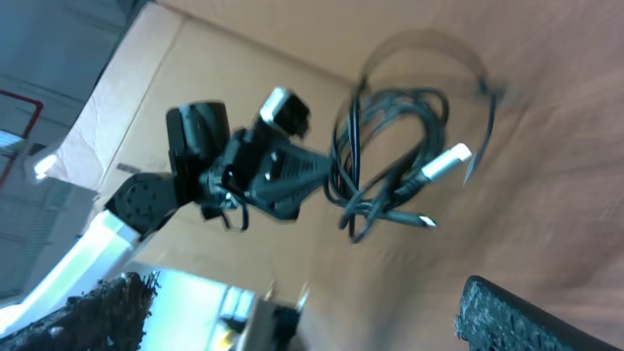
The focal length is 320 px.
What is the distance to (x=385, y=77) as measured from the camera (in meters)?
0.830

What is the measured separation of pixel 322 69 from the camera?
41.93 inches

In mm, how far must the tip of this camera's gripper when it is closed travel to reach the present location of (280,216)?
226

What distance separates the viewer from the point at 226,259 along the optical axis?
0.952 m

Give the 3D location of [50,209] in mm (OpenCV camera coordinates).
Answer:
(-2507, 340, 3030)

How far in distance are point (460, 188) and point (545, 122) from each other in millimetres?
118

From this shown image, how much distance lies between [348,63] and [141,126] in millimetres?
663

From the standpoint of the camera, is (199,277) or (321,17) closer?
(321,17)

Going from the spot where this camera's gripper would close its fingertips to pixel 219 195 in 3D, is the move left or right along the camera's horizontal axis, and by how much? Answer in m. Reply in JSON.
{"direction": "left", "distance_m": 0.095}

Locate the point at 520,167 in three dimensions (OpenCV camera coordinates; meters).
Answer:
(0.205, -0.007, 0.306)

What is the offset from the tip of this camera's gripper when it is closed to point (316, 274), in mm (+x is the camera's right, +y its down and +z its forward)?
(20, 242, 776)

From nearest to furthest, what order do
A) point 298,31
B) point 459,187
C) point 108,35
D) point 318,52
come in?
1. point 459,187
2. point 298,31
3. point 318,52
4. point 108,35

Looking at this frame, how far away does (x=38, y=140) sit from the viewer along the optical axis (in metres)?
2.846

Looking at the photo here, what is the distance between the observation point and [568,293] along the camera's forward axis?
22.6 cm

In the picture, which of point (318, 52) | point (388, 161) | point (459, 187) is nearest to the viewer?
point (459, 187)

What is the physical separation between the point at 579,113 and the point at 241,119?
0.913 meters

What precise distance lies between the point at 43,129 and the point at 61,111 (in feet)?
0.723

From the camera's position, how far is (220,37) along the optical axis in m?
1.059

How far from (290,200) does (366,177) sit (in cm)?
45.3

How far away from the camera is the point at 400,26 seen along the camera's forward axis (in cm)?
76.8

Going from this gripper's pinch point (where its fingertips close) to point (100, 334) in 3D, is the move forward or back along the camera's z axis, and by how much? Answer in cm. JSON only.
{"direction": "back", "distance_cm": 2.3}

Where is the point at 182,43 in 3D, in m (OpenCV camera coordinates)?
(-0.414, -0.428, 1.030)

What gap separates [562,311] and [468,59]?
1.171 ft

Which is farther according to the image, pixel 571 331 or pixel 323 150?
pixel 323 150

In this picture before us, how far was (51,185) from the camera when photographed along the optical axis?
3038mm

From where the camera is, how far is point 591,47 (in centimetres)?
27.2

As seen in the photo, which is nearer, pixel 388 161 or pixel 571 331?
pixel 571 331
